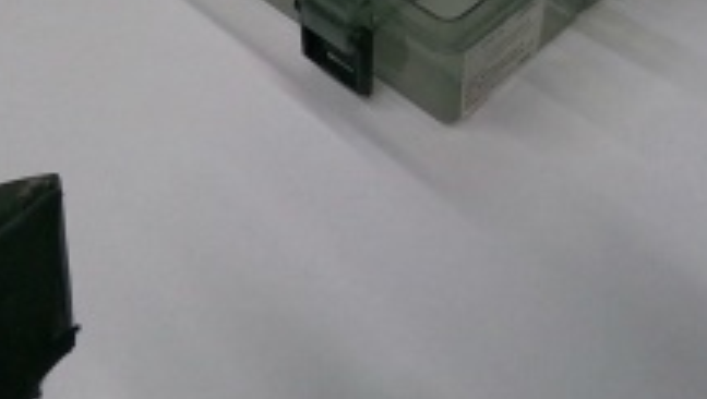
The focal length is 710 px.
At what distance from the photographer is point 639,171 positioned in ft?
0.619

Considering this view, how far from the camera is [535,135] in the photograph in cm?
19.9

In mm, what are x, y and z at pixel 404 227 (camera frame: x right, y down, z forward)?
(13, 7, 186)

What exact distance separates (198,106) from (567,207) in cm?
11.3

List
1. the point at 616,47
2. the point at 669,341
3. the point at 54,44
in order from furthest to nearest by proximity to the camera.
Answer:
1. the point at 54,44
2. the point at 616,47
3. the point at 669,341

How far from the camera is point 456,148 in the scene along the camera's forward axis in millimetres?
199

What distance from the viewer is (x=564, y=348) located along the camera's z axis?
0.535ft

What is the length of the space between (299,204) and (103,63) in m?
0.093

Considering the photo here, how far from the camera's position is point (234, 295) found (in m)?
0.180

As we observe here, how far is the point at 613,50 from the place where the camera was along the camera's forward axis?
0.215m

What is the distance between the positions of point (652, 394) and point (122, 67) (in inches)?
7.13

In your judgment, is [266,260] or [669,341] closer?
[669,341]

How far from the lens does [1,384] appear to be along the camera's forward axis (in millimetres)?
73

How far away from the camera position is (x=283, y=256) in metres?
0.184

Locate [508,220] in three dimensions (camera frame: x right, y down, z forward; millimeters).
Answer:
(39, 5, 183)

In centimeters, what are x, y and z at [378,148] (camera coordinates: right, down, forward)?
(0.7, -1.5, 20.1)

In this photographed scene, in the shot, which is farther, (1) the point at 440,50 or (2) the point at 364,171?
(2) the point at 364,171

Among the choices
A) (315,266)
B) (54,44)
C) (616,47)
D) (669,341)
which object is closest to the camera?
(669,341)

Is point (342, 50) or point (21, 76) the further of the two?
point (21, 76)

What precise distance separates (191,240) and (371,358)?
5.9cm

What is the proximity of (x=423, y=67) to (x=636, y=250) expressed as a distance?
2.78 inches

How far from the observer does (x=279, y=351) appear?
170 mm

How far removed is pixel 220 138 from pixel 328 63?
0.128 feet
